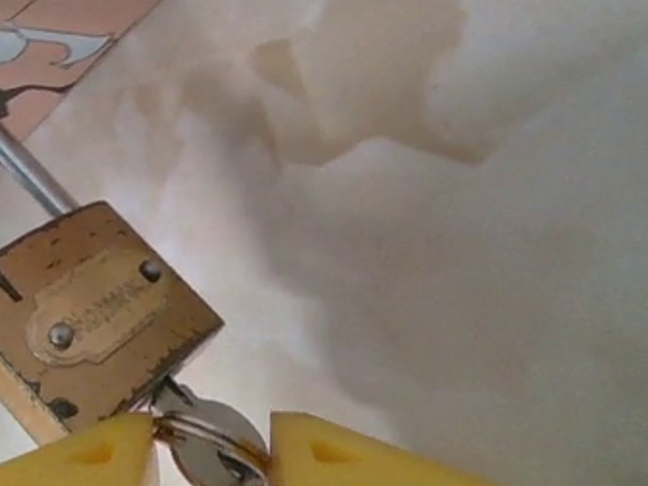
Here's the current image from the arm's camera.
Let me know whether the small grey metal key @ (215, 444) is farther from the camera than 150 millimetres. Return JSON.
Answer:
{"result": false}
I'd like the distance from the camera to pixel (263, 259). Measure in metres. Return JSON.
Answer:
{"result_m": 0.122}
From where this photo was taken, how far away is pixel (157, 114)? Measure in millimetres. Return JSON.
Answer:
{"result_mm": 143}
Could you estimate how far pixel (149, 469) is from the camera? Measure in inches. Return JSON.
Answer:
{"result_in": 3.1}
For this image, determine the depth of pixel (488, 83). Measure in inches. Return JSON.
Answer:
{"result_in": 3.7}
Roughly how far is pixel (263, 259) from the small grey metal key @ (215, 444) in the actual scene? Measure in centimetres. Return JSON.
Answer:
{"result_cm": 3.6}
